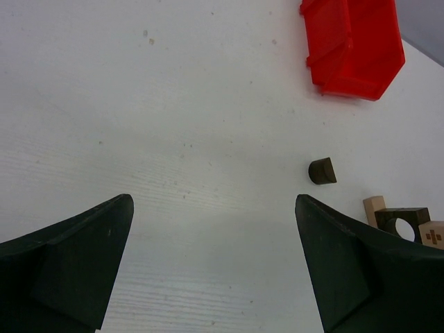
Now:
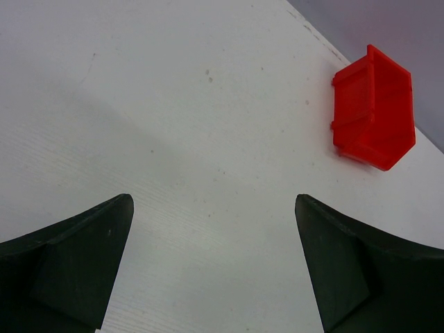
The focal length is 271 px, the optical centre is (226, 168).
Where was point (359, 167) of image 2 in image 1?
[346, 102]
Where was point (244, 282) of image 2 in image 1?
[239, 256]
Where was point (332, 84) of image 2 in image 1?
[300, 13]
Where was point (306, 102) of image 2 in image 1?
[273, 41]
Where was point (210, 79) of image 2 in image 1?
[151, 41]
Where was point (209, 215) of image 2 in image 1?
[184, 196]
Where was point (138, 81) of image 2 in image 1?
[62, 64]
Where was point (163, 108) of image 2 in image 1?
[101, 89]
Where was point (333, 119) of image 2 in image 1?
[308, 54]
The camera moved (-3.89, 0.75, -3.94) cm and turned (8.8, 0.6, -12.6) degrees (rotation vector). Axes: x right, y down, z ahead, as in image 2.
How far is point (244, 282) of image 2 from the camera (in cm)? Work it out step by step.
Match in image 1: (239, 256)
Lens distortion: small
With the camera's turn undone = (239, 256) rotated by (-8.8, -0.6, 12.6) degrees = (211, 305)
Parallax in x = 211 - 244 = -33 px
Pixels from centre = 211 - 226 = -15 px
Depth = (focal length * move right - pixels from centre * move ahead) / parallax = (271 * (-3.89) - (-15) * (-3.94)) / (-33) = (-1054.19 - 59.1) / (-33) = -1113.29 / (-33) = 33.7 cm
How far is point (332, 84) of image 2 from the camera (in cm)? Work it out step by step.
Match in image 1: (300, 13)
Lens distortion: small
With the camera's turn undone = (300, 13) rotated by (-8.8, -0.6, 12.6) degrees = (318, 82)
Parallax in x = 318 - 332 = -14 px
Pixels from centre = 318 - 226 = 92 px
Depth = (focal length * move right - pixels from centre * move ahead) / parallax = (271 * (-3.89) - 92 * (-3.94)) / (-14) = (-1054.19 - (-362.48)) / (-14) = -691.71 / (-14) = 49.4 cm
